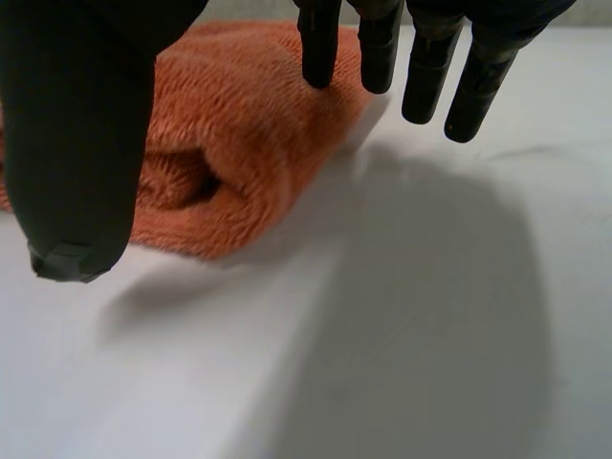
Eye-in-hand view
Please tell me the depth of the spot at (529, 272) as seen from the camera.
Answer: 0.115 m
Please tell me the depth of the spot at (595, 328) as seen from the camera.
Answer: 0.097 m
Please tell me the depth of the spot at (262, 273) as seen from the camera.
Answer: 0.121 m
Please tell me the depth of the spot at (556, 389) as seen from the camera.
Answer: 0.083 m
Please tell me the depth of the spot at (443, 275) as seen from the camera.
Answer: 0.116 m
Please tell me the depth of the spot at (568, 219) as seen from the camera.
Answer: 0.138 m
